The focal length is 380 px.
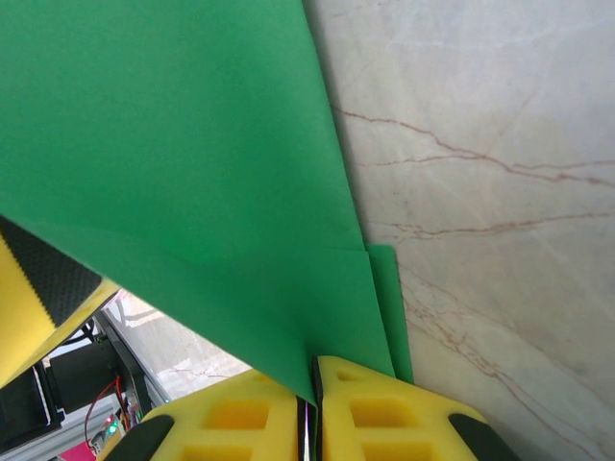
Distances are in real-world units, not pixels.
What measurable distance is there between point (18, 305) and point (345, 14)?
89mm

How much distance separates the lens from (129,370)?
35.9 centimetres

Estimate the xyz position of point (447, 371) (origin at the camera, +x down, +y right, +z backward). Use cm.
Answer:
(2.6, 2.7, -6.9)

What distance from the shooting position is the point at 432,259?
6.6 cm

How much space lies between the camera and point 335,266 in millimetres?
79

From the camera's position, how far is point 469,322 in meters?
0.063

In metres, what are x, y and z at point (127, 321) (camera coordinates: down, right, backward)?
(0.084, -0.165, -0.352)

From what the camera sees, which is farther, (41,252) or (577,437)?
(41,252)

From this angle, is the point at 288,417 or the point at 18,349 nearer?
the point at 288,417

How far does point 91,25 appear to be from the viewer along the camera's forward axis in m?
0.066

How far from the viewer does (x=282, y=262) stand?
81 millimetres

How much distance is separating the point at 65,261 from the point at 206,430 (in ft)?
0.141

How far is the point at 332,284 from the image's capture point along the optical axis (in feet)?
0.264

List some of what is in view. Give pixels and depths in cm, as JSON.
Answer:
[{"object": "thin bright green paper sheet", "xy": [193, 144], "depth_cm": 7.3}]

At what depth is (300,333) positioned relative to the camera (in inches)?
3.36

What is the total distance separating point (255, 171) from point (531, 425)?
0.214 feet

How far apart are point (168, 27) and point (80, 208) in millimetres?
37
